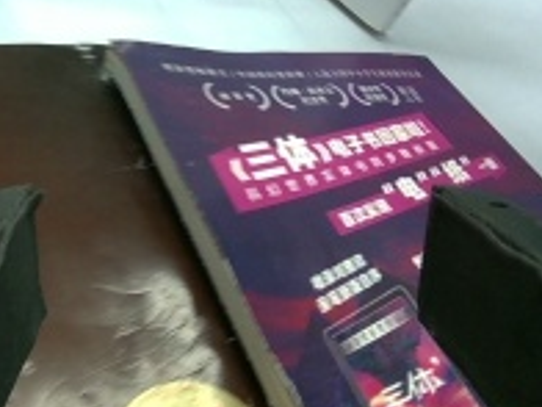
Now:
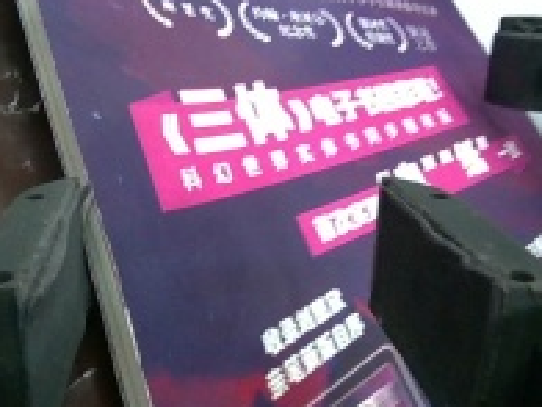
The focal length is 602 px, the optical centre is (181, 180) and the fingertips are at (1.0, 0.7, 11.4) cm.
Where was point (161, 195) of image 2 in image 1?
[235, 205]
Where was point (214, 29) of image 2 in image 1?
[256, 106]
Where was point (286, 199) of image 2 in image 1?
[318, 203]
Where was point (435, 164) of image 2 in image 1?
[427, 177]
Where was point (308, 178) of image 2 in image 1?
[332, 190]
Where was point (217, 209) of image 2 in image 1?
[272, 210]
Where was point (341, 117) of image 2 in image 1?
[352, 151]
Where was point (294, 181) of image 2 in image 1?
[323, 192]
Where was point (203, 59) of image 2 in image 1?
[251, 125]
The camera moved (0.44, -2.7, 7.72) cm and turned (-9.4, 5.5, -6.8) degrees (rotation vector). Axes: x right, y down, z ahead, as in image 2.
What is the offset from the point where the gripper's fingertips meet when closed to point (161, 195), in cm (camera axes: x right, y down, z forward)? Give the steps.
Same point in image 1: (235, 205)
Lens distortion: small
Without the rotation = (235, 205) rotated by (9.4, -5.5, 6.8) degrees = (180, 109)
Shift in y = 109 - 195 = -86 px
Pixels from centre = 109 - 180 = -71 px
Depth = (focal length × move down - pixels from centre × move ahead) / shift = (602 × (-2.7) - (-71) × 7.72) / (-86) = (-1625.4 - (-548.12)) / (-86) = -1077.28 / (-86) = 12.5 cm
Right of the camera = (x - centre x) × depth / focal length = (161 - 181) × 12.5 / 602 = -0.4 cm
Down from the camera = (y - centre y) × depth / focal length = (195 - 180) × 12.5 / 602 = 0.3 cm
From the fingertips = (right, down, depth) - fingertips = (-0.4, 0.3, 12.5) - (1.0, 0.7, 11.4) = (-1.4, -0.4, 1.1) cm
If I closed now, would that point be between the fingertips? maybe
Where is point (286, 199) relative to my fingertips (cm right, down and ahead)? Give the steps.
Same point in image 1: (318, 203)
Lens distortion: small
Without the rotation = (318, 203) rotated by (9.4, -5.5, 6.8) degrees = (261, 117)
Shift in y = 117 - 199 = -82 px
Pixels from centre = 117 - 180 = -63 px
Depth = (focal length × move down - pixels from centre × move ahead) / shift = (602 × (-2.7) - (-63) × 7.72) / (-82) = (-1625.4 - (-486.36)) / (-82) = -1139.04 / (-82) = 13.9 cm
Right of the camera = (x - centre x) × depth / focal length = (286 - 181) × 13.9 / 602 = 2.4 cm
Down from the camera = (y - centre y) × depth / focal length = (199 - 180) × 13.9 / 602 = 0.4 cm
From the fingertips = (right, down, depth) - fingertips = (2.4, 0.4, 13.9) - (1.0, 0.7, 11.4) = (1.4, -0.3, 2.5) cm
If I closed now, would that point be between the fingertips? no
